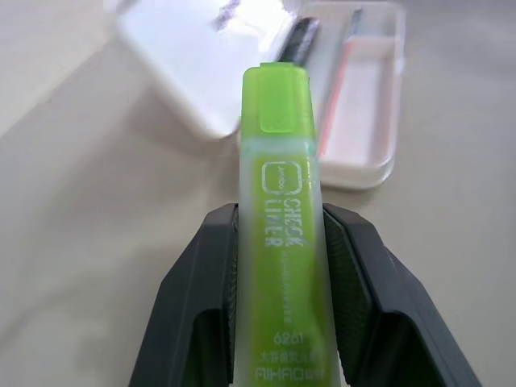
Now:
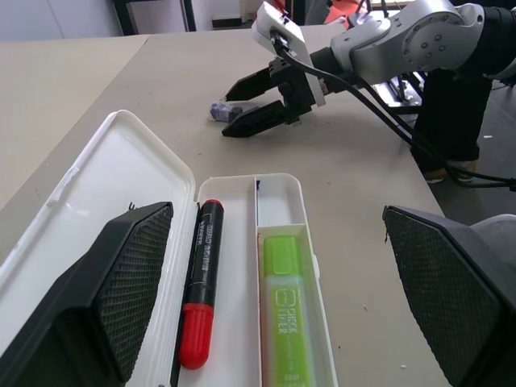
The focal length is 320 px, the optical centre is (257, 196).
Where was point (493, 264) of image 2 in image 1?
on the gripper
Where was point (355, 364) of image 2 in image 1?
[417, 150]
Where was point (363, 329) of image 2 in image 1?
[433, 130]
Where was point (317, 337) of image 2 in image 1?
[387, 127]
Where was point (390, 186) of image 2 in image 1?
[508, 34]
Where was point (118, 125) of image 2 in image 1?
out of view
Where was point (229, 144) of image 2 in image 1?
out of view
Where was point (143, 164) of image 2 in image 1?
out of view
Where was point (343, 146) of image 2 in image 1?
out of view
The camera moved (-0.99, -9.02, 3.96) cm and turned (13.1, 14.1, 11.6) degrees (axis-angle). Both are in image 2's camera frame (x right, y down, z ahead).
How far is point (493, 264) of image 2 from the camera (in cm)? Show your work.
Match in image 1: it moves with the camera, so can't triangulate
Estimated depth: about 6.2 cm
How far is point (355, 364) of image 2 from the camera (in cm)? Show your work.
Match in image 1: (417, 150)
Lens distortion: small
With the camera's turn undone = (417, 150) rotated by (-13.1, -14.1, -11.6) degrees = (322, 203)
Parallax in y = 203 - 364 = -161 px
Pixels from centre = 203 - 196 = 7 px
Depth = (focal length * move down - pixels from centre * move ahead) / parallax = (320 * (-9.02) - 7 * 3.96) / (-161) = (-2886.4 - 27.72) / (-161) = -2914.12 / (-161) = 18.1 cm
